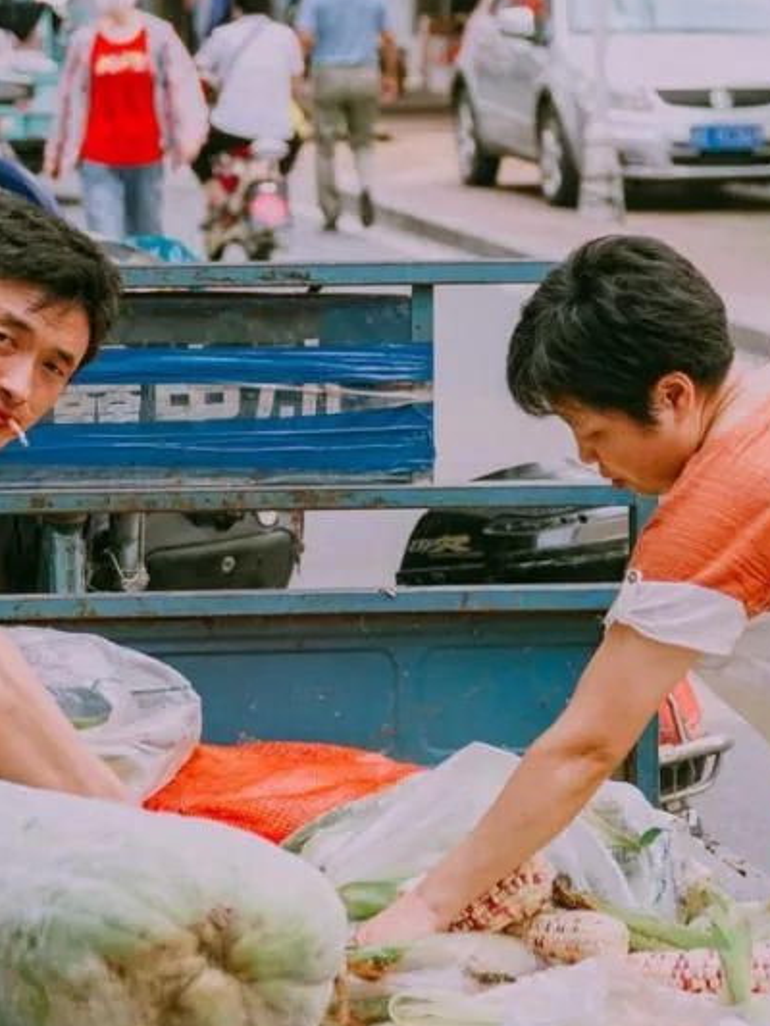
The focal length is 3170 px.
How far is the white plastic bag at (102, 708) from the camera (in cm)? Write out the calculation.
Opposite edges: (17, 626), (154, 795)
True size ≈ 33.4 cm
Size in the image = √((154 - 17)² + (795 - 626)²) = 218 px
Depth = focal length · true size / size in the image = 3170 · 33.4 / 218 = 485.7 cm
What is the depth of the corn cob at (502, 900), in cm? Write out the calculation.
Opposite edges: (452, 931), (545, 859)
True size ≈ 14.4 cm
Size in the image = √((545 - 452)² + (931 - 859)²) = 118 px
Depth = focal length · true size / size in the image = 3170 · 14.4 / 118 = 386.8 cm
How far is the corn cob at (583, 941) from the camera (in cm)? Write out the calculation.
Opposite edges: (522, 938), (629, 933)
True size ≈ 13.0 cm
Size in the image = √((629 - 522)² + (938 - 933)²) = 107 px
Depth = focal length · true size / size in the image = 3170 · 13.0 / 107 = 385.1 cm
